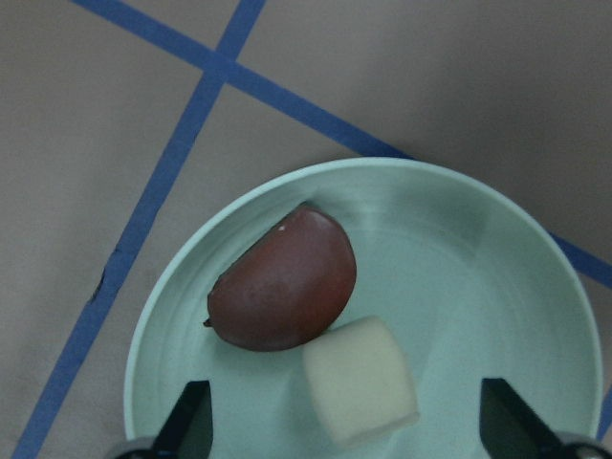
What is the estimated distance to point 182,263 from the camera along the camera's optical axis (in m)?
0.166

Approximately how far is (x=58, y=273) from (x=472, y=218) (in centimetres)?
17.7

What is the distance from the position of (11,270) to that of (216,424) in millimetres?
108

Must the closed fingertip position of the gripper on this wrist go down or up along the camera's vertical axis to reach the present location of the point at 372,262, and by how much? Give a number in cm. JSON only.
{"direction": "up", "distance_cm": 4.4}

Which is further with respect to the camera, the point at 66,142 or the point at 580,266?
the point at 580,266

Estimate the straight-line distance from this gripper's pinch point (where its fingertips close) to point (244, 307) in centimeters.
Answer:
4.7

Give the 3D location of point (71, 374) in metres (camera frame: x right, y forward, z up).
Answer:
(-0.103, 0.191, -0.063)

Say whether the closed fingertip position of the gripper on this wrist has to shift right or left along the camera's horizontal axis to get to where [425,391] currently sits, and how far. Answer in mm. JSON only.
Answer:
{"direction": "right", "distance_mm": 40}

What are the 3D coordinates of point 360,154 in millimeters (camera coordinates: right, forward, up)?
(22, 190, 32)

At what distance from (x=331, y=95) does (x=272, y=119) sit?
2.7 cm

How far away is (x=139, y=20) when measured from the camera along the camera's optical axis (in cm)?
18.0

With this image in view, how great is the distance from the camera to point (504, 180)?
0.196 metres

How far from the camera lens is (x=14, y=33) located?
17.7cm

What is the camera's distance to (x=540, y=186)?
0.198 m

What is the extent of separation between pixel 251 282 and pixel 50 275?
9.2 cm

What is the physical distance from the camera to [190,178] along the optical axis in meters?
0.187

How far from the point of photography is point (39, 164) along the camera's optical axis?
182 mm

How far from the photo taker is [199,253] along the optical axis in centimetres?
16.8

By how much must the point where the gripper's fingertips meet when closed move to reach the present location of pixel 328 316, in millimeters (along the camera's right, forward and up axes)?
(-5, 6, 26)

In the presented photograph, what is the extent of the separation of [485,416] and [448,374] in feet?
0.192

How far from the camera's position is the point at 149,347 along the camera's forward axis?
173 millimetres

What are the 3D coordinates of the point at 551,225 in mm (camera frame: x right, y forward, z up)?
(109, 200, 2)

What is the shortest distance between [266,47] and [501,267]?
5.44 inches
